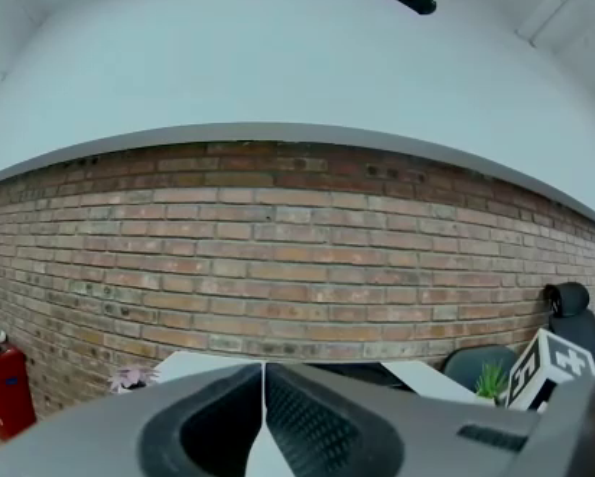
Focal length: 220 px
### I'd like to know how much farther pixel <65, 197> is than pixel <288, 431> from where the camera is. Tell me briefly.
Depth-wise, pixel <65, 197> exceeds pixel <288, 431> by 526 millimetres.

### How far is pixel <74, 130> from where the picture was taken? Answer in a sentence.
The distance between the camera and pixel <74, 130> comes out to 508 millimetres.

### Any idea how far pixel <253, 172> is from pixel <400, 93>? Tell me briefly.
Pixel <253, 172> and pixel <400, 93> sit about 540 millimetres from each other.

